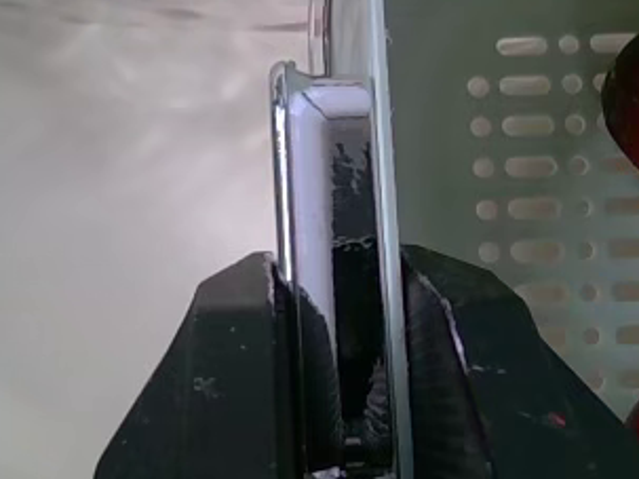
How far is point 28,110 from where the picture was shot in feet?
0.68

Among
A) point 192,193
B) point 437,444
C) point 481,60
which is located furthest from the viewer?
point 192,193

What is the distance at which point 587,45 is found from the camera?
149 mm

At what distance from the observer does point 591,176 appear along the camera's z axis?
0.15m

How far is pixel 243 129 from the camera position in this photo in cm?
19.8

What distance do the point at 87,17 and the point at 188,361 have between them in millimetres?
160

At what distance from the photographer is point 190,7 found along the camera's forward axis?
20.4 cm

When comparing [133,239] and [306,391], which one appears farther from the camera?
[133,239]

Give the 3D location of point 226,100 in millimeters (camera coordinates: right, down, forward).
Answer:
(-23, -34, 200)

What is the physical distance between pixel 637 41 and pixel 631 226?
3.3 centimetres

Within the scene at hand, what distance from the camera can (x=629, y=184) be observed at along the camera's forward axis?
15.0 centimetres

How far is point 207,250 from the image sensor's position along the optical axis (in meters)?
0.20

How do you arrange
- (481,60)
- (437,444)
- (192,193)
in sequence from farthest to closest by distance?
(192,193) → (481,60) → (437,444)

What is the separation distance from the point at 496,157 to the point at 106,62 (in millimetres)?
106

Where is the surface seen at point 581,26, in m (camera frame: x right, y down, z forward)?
(0.046, -0.038, 0.149)

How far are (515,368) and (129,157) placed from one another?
0.492 feet

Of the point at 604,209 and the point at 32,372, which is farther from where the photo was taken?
the point at 32,372

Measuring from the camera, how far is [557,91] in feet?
0.49

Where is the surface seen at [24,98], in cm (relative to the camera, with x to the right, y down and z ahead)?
(-7.6, -3.6, 20.6)

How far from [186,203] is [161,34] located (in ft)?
0.14

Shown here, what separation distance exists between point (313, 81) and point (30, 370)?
0.14 m

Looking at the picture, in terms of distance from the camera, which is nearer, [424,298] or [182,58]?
[424,298]

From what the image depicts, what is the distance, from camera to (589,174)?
15.0 cm
